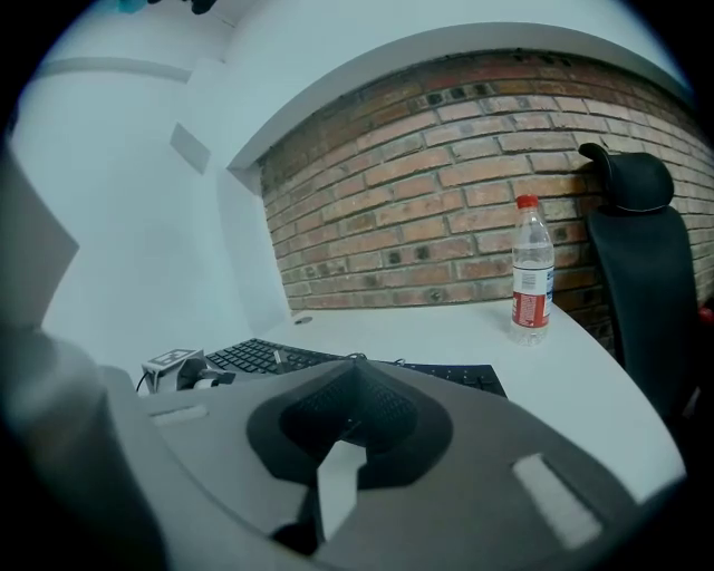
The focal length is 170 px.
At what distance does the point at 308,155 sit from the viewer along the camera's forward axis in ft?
1.671

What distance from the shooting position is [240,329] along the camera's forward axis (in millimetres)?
568

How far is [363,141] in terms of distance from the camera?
1.375 feet

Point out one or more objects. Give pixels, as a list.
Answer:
- keyboard (258,358)

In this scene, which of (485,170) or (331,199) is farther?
(331,199)

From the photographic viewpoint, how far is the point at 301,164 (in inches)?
20.91

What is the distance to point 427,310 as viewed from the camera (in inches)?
17.24

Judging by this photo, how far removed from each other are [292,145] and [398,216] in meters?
0.516

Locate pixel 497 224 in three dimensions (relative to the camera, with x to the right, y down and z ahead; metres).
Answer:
(0.338, -0.143, 0.331)

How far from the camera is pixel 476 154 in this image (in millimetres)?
305

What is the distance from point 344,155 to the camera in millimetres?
457

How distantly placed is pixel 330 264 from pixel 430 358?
0.433 meters

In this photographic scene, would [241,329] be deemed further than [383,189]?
Yes

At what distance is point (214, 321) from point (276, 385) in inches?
25.43

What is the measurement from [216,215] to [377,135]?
24.76 inches

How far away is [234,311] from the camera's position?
1.831 feet

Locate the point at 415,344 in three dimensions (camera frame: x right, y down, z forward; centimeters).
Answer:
(11.3, 11.9, 31.1)

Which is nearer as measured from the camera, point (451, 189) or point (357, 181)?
point (451, 189)
